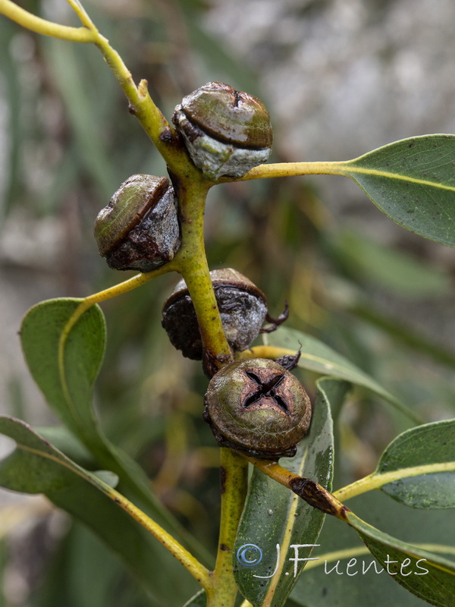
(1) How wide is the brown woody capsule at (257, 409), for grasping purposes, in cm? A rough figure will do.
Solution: 2cm
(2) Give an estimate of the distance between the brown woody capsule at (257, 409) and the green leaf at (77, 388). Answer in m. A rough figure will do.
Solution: 0.07m
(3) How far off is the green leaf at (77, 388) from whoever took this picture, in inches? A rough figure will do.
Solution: 9in
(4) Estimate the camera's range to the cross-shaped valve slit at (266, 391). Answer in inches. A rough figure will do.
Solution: 7in
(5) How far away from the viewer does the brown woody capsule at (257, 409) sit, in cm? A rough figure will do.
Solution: 16cm
